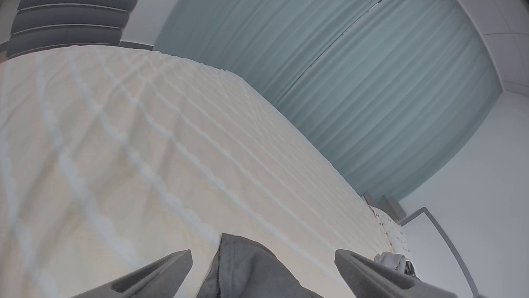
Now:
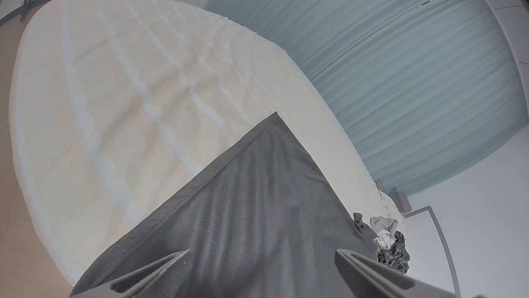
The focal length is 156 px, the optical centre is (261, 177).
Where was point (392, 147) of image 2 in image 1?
[374, 157]
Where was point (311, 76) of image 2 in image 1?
[276, 99]
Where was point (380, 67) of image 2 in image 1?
[348, 76]
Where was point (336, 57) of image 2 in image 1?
[299, 74]
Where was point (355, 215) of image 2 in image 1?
hidden
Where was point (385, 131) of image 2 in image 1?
[365, 141]
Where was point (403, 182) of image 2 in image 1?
[392, 188]
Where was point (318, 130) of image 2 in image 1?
[295, 181]
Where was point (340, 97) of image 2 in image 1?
[310, 116]
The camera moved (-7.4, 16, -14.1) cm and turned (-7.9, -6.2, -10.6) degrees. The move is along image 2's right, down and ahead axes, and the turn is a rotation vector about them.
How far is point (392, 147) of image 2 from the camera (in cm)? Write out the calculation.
In image 1: (374, 157)
Lens distortion: too large to triangulate
Estimated depth ≈ 131.6 cm
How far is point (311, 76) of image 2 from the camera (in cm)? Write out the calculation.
In image 1: (276, 99)
Lens distortion: too large to triangulate
Estimated depth ≈ 132.0 cm
